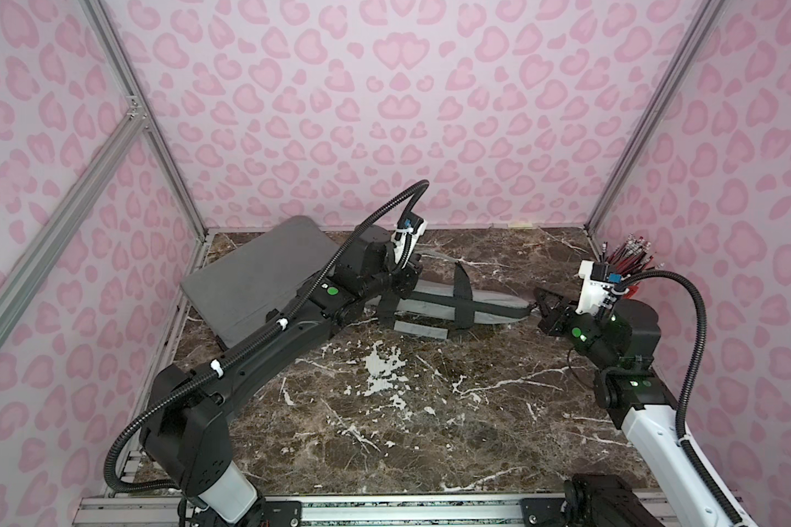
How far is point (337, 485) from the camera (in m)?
0.798
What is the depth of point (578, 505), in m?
0.671
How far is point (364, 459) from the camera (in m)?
0.829
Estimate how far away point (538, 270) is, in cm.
113.2
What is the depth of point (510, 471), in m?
0.812
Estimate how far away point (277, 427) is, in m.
0.870
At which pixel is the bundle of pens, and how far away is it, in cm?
(629, 252), 93.3 cm
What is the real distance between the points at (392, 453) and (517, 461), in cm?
25.1
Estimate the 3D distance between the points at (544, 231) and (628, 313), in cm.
68.0
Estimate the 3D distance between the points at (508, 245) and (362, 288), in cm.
71.8
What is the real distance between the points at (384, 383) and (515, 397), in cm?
29.0
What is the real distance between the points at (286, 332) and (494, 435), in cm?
56.1
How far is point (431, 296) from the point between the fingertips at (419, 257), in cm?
8.0
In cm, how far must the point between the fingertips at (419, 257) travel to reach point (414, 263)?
9.7
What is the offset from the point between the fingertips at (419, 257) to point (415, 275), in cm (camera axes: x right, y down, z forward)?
-1.7, 3.3, -10.5
